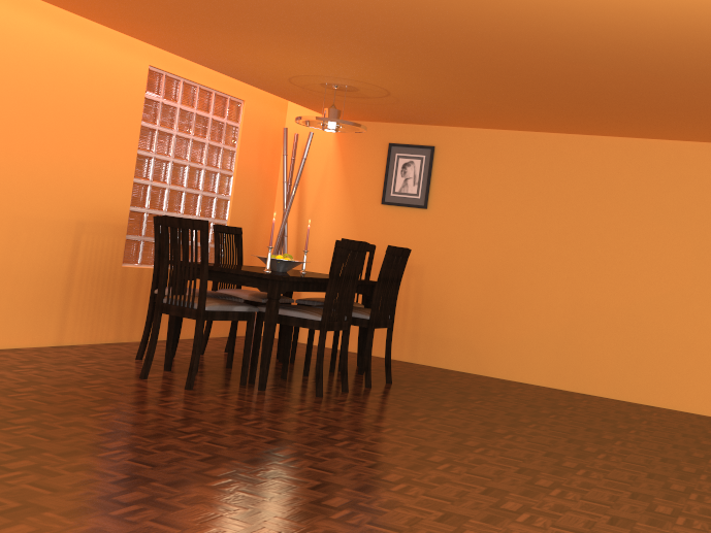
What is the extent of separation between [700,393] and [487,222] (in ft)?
5.85

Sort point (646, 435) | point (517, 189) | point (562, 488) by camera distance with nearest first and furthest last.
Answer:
point (562, 488) < point (646, 435) < point (517, 189)

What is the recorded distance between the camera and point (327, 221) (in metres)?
6.91

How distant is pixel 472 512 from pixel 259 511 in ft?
2.21

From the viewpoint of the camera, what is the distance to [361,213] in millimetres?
6790

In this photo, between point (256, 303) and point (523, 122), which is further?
point (523, 122)

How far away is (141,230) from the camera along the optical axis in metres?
5.77

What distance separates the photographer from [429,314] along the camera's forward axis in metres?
6.52

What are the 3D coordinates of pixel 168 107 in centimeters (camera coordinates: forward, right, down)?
(584, -119, -102)

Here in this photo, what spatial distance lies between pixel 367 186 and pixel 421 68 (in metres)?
2.19

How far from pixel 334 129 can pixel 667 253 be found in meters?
2.28

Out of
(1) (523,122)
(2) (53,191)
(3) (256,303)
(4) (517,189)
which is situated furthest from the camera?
(4) (517,189)

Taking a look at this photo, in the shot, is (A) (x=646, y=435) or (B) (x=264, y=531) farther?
(A) (x=646, y=435)

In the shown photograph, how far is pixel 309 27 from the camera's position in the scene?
407cm

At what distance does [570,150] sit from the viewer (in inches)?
241

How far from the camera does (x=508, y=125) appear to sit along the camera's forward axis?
6.10 meters

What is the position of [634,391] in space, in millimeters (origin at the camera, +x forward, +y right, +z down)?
(5890, 1798, 805)

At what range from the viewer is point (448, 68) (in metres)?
4.55

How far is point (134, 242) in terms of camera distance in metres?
5.72

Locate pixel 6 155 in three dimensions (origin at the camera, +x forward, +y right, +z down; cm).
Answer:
(472, -178, -57)

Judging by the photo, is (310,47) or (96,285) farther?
(96,285)

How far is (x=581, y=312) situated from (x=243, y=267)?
2.36 metres

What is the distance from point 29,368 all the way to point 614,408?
10.9 feet
